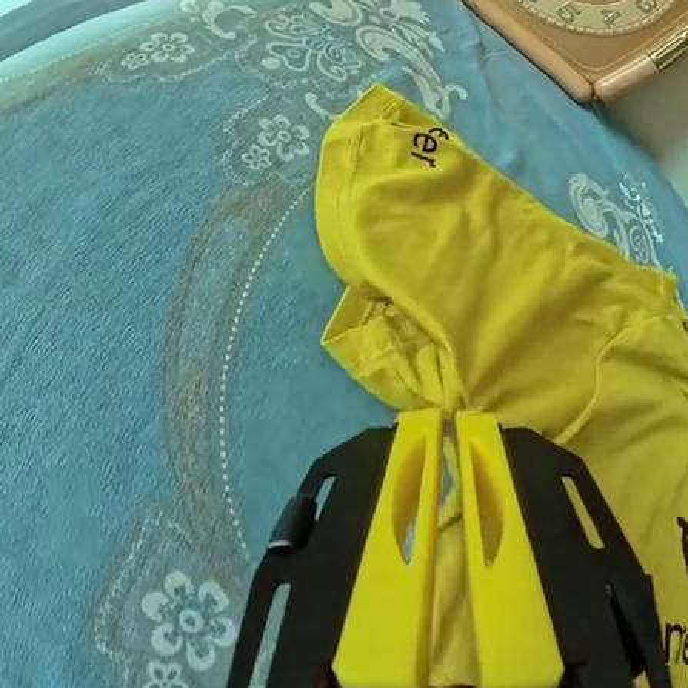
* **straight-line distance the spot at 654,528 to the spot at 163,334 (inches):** 20
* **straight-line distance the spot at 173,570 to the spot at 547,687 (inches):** 9
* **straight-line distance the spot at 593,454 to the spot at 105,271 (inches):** 17
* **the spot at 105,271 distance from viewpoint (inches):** 10
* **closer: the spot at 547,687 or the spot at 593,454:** spot at 547,687
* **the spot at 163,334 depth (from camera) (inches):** 10
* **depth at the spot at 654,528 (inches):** 14
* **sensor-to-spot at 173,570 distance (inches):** 8
